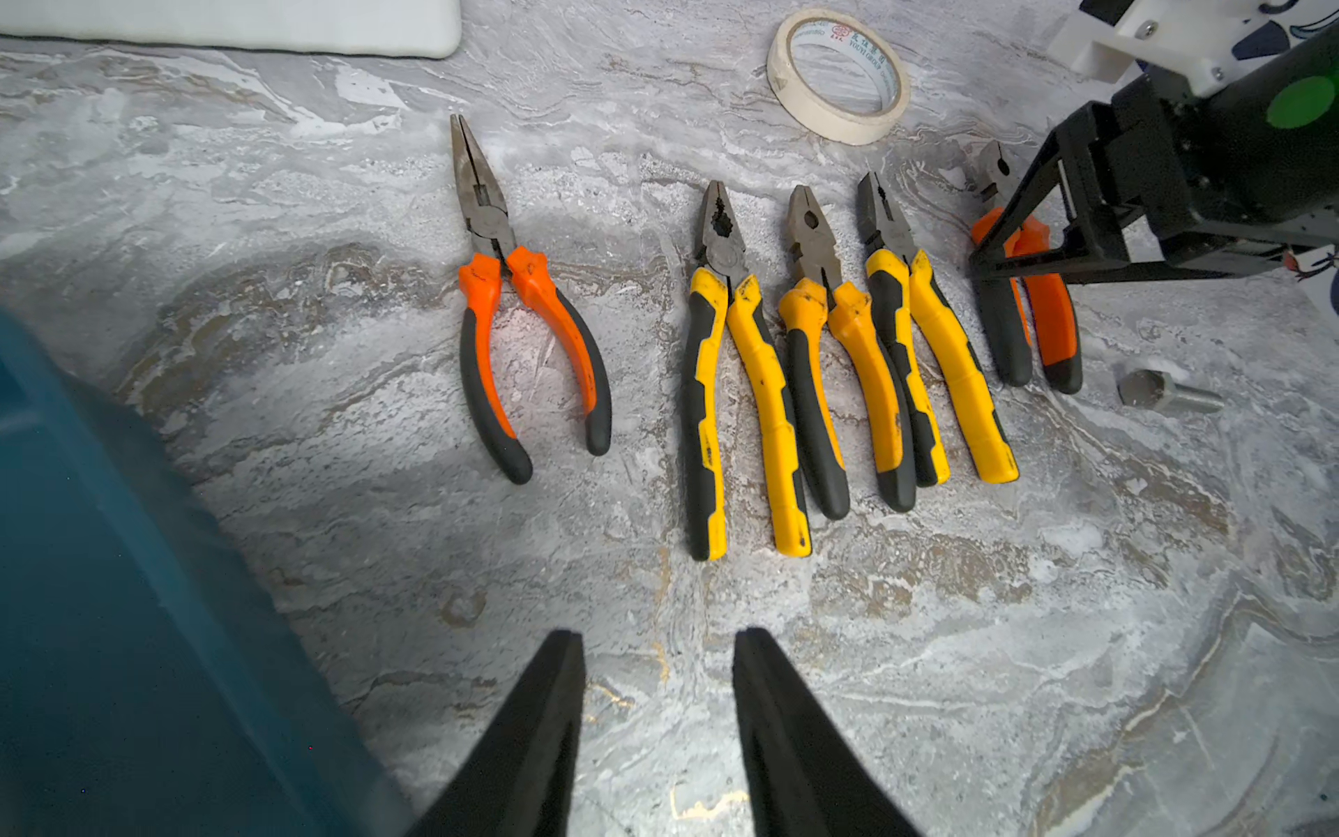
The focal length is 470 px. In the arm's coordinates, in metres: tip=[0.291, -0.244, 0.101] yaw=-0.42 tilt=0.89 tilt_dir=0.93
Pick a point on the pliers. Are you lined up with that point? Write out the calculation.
Pliers: at (476, 184)
Where the gripper would land if lowered vertically: (600, 632)
Offset right in the image ~ -0.065 m
Offset up in the image ~ 0.172 m
Image right, in the arm's axes = (cos(yaw), sin(yaw)) = (cos(-0.42), sin(-0.42)) = (0.913, -0.408)
Image up, in the arm's axes = (-sin(yaw), cos(yaw)) = (0.408, 0.913)
Move = offset right * image right + offset up * image up = -0.065 * (0.913, -0.408) + 0.172 * (0.408, 0.913) = (0.011, 0.184) m
Goal = tip + move = (0.291, -0.244) + (0.011, 0.184) = (0.302, -0.060) m
Length of the move = sqrt(0.011**2 + 0.184**2) = 0.184 m
Lined up (within 0.02 m)? 0.184 >= 0.02, so no
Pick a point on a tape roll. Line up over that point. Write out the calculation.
Tape roll: at (825, 27)
Where the gripper would land if lowered vertically: (600, 632)
Offset right in the image ~ 0.137 m
Offset up in the image ~ 0.348 m
Image right, in the arm's axes = (cos(yaw), sin(yaw)) = (cos(-0.42), sin(-0.42)) = (0.913, -0.408)
Image up, in the arm's axes = (-sin(yaw), cos(yaw)) = (0.408, 0.913)
Move = offset right * image right + offset up * image up = 0.137 * (0.913, -0.408) + 0.348 * (0.408, 0.913) = (0.267, 0.262) m
Goal = tip + move = (0.291, -0.244) + (0.267, 0.262) = (0.558, 0.018) m
Length of the move = sqrt(0.267**2 + 0.262**2) = 0.374 m
Lined up before the move (within 0.02 m)? 0.374 >= 0.02, so no
